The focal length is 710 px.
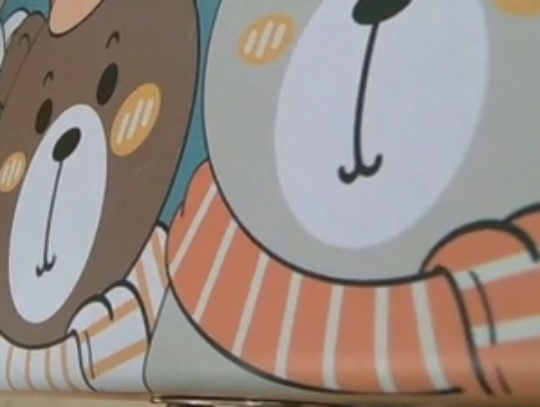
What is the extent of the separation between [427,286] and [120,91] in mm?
46

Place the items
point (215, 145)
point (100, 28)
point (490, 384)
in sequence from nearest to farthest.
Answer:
point (490, 384), point (215, 145), point (100, 28)

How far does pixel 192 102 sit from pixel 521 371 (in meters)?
0.04

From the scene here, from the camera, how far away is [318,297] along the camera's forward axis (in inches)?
1.88

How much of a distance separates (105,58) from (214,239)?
3.3 centimetres

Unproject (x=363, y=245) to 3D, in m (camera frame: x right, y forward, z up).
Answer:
(0.006, 0.046, -0.003)

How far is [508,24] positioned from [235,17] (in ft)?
0.09

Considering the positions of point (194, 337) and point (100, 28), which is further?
point (100, 28)

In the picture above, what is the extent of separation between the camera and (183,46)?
2.71 inches

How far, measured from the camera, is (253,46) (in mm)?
60

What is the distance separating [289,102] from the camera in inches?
2.16

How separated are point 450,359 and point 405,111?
0.053 feet

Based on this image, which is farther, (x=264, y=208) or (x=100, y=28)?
(x=100, y=28)

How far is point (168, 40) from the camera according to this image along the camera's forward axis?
0.07 m

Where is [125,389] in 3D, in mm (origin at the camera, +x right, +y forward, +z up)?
(-13, 63, -16)

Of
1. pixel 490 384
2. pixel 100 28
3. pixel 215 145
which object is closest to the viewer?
pixel 490 384

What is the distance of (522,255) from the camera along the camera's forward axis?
0.123 ft

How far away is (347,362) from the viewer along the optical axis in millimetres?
45

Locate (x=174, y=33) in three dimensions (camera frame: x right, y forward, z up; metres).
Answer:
(-0.009, 0.071, 0.017)

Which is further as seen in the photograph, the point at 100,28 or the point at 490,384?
the point at 100,28

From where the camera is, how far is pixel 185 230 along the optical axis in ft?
0.20

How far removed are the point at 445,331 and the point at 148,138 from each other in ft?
0.13

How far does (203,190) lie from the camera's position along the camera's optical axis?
6.0 cm
